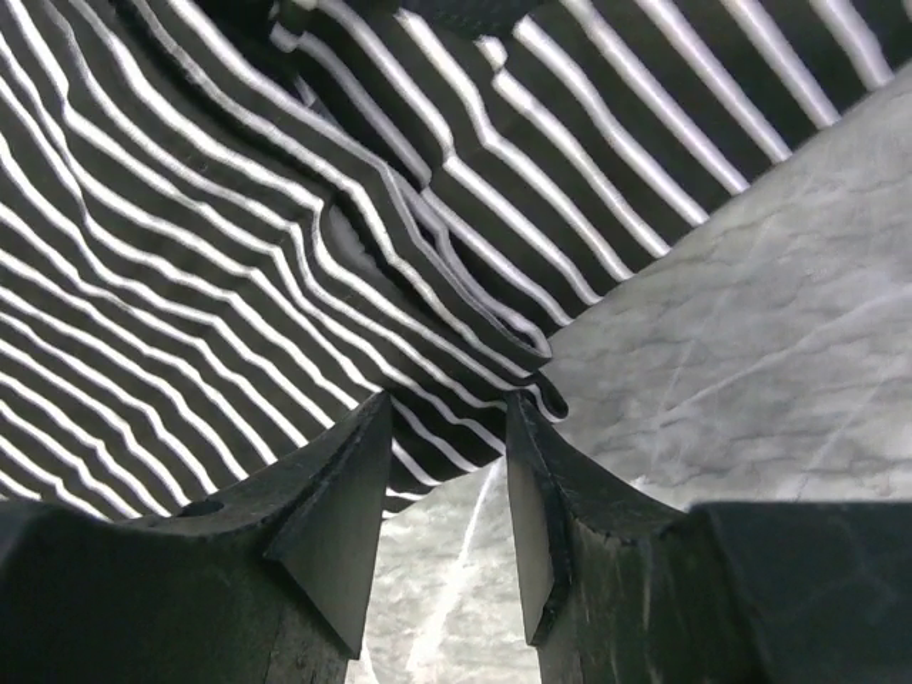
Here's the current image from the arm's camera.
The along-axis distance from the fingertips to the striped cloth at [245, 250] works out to 27 millimetres.
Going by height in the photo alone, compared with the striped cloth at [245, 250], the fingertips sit lower.
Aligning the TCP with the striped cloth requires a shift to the left.
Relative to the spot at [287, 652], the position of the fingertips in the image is higher.
